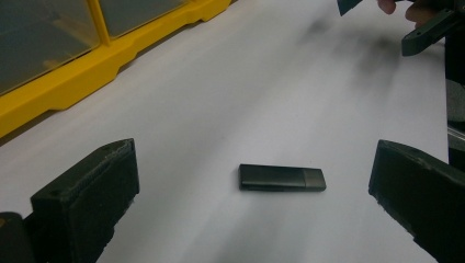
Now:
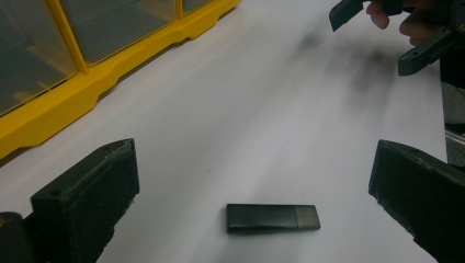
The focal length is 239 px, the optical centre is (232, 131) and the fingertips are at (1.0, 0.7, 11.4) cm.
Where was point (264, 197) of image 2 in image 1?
[275, 160]
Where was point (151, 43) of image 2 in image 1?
[168, 21]
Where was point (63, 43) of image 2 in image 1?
[89, 15]
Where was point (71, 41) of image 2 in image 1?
[98, 13]
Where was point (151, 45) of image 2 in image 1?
[168, 23]
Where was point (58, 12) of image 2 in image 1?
out of view
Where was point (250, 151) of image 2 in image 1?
[261, 122]
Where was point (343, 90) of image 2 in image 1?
[349, 73]
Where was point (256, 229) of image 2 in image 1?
[266, 187]
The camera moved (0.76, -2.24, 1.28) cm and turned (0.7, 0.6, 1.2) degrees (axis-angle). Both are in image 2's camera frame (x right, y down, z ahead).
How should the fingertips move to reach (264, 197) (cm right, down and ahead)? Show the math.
Match in image 1: (275, 160)
Lens distortion: small
Without the rotation = (275, 160) rotated by (-0.7, -0.6, -1.2) degrees = (273, 162)
Disparity in y = 162 − 197 = -35 px
Pixels from centre = 162 − 131 = 31 px
Depth = (focal length × move down − pixels from centre × move ahead) ÷ disparity = (239 × (-2.24) − 31 × 1.28) ÷ (-35) = (-535.36 − 39.68) ÷ (-35) = -575.04 ÷ (-35) = 16.4 cm
Right of the camera = (x − centre x) × depth ÷ focal length = (264 − 232) × 16.4 ÷ 239 = 2.2 cm
Down from the camera = (y − centre y) × depth ÷ focal length = (197 − 131) × 16.4 ÷ 239 = 4.5 cm
From the fingertips = (right, down, depth) − fingertips = (2.2, 4.5, 16.4) − (1.0, 0.7, 11.4) = (1.2, 3.8, 5.0) cm
Between the fingers? no
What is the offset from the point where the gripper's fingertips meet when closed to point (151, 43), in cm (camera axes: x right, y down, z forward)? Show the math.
Match in image 1: (168, 21)
Lens distortion: small
Without the rotation = (168, 21) rotated by (-0.7, -0.6, -1.2) degrees = (163, 26)
Disparity in y = 26 − 43 = -17 px
Pixels from centre = 26 − 131 = -105 px
Depth = (focal length × move down − pixels from centre × move ahead) ÷ disparity = (239 × (-2.24) − (-105) × 1.28) ÷ (-17) = (-535.36 − (-134.4)) ÷ (-17) = -400.96 ÷ (-17) = 23.6 cm
Right of the camera = (x − centre x) × depth ÷ focal length = (151 − 232) × 23.6 ÷ 239 = -8.0 cm
Down from the camera = (y − centre y) × depth ÷ focal length = (43 − 131) × 23.6 ÷ 239 = -8.7 cm
From the fingertips = (right, down, depth) − fingertips = (-8.0, -8.7, 23.6) − (1.0, 0.7, 11.4) = (-9.0, -9.4, 12.2) cm
Between the fingers? no
